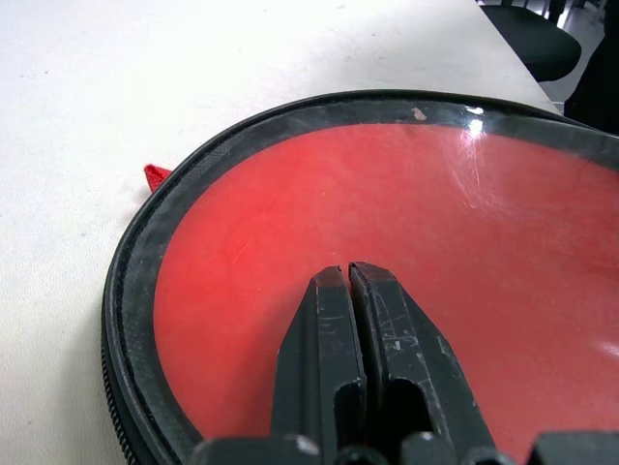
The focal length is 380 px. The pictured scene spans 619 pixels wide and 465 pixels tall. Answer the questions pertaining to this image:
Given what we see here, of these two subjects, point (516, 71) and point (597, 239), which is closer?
point (597, 239)

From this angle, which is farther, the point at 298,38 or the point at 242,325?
the point at 298,38

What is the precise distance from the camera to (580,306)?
0.366 feet

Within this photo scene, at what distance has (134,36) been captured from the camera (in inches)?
12.06

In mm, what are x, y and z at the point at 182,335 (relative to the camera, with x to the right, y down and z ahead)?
(-34, 28, 102)

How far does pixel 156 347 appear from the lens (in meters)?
0.098

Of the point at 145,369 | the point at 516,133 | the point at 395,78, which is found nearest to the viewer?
the point at 145,369

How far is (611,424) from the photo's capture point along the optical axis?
0.274 ft

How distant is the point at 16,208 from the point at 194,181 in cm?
9.5

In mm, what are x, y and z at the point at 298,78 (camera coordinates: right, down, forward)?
(-6, -103, 252)

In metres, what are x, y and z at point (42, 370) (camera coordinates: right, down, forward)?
(-0.084, 0.044, 0.119)

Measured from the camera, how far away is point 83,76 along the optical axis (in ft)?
0.855

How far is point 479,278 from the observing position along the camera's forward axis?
4.71 inches

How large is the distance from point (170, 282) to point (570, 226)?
0.135 m

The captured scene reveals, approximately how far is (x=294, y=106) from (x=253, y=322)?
4.01 inches

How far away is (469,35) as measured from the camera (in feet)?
0.965

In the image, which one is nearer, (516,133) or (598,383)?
(598,383)

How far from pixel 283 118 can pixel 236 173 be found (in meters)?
0.037

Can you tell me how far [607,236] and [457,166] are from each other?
0.058 metres

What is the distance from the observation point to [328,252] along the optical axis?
4.97 inches

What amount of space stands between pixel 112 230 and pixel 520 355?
0.518 feet

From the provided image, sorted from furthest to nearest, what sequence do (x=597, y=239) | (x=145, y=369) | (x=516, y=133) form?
(x=516, y=133) → (x=597, y=239) → (x=145, y=369)

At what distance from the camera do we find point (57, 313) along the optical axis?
0.439 feet
